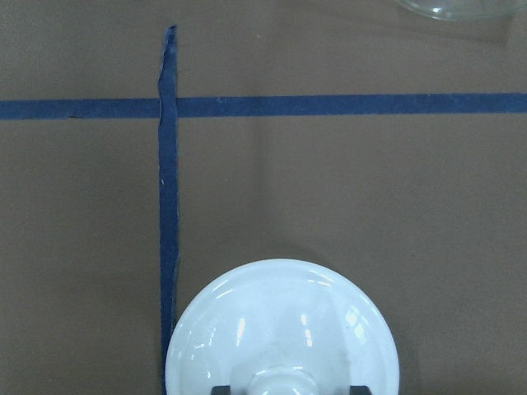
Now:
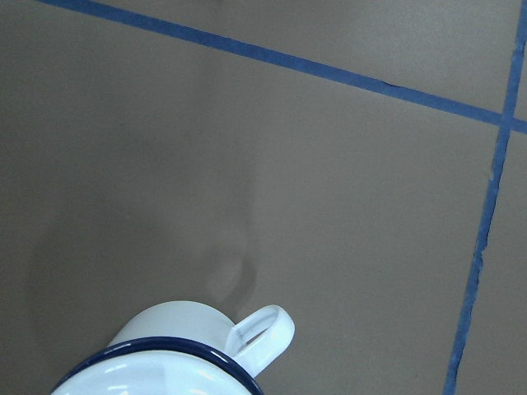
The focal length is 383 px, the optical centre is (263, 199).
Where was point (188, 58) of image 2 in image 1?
[483, 136]
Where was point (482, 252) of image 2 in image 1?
out of view
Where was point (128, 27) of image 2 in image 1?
[391, 116]
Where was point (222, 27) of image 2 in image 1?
[519, 78]
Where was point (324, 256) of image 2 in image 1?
out of view
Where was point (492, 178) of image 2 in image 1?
out of view
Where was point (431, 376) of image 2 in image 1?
out of view
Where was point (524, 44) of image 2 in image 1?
out of view
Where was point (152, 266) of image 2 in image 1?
out of view
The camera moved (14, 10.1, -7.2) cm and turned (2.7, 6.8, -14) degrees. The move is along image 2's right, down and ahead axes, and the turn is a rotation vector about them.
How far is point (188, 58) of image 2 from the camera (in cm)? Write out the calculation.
Same point in image 1: (483, 136)
Lens distortion: small
With the camera's turn undone = (483, 136) rotated by (-2.7, -6.8, 14) degrees = (432, 204)
Parallax in x = 432 - 188 = 244 px
Pixels from centre = 432 - 263 = 169 px
Depth = (focal length * move right - pixels from centre * move ahead) / parallax = (383 * 14 - 169 * (-7.2)) / 244 = (5362 - (-1216.8)) / 244 = 6578.8 / 244 = 27.0 cm
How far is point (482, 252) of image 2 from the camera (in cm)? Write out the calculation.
Same point in image 1: out of view, so can't triangulate
Depth by eye: about 28.9 cm
